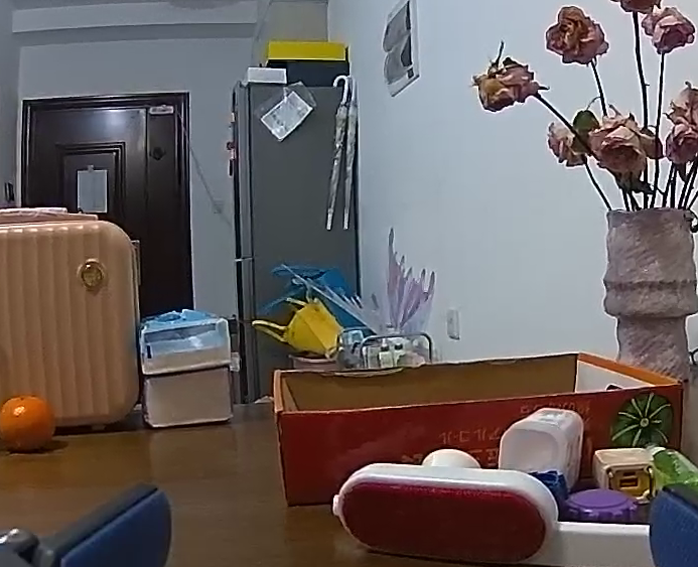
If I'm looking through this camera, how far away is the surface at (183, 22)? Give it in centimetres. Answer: 484.3
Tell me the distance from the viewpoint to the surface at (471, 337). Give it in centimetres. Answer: 222.4
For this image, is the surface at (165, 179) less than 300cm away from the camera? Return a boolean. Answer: false
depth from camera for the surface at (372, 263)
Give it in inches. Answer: 130.1
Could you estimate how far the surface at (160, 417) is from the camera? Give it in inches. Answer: 32.2
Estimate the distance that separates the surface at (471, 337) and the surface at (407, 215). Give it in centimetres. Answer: 72.0
